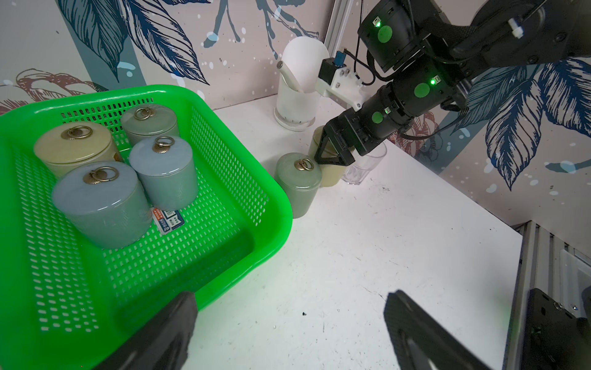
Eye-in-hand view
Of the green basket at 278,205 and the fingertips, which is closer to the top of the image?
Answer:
The green basket at 278,205
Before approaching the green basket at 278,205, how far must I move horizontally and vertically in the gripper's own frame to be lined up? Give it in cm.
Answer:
Left 1.8 cm, then down 6.5 cm
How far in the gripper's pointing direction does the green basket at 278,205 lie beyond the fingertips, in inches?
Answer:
6.8 in
